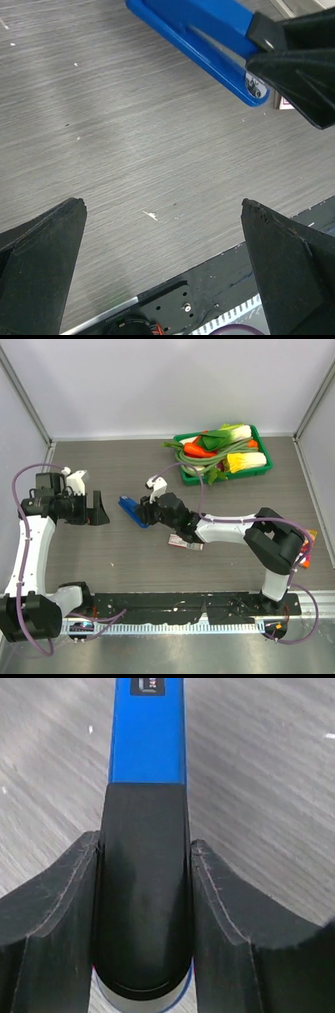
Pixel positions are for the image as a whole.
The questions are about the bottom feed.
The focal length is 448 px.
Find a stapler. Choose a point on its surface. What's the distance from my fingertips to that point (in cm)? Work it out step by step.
Where the fingertips would meet: pixel (143, 847), depth ≈ 14.9 cm
Stapler: pixel (146, 737), depth ≈ 15.3 cm
Ahead = object depth − fingertip depth = 15.3 − 14.9 = 0.4 cm
Right of the fingertips ≈ 0.1 cm
Down from the fingertips ≈ -3.7 cm
Distance = √(ahead² + right² + down²) = √(0.4² + 0.1² + (-3.7)²) = 3.7 cm
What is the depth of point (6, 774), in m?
0.309
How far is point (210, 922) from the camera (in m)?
0.094
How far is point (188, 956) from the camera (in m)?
0.118
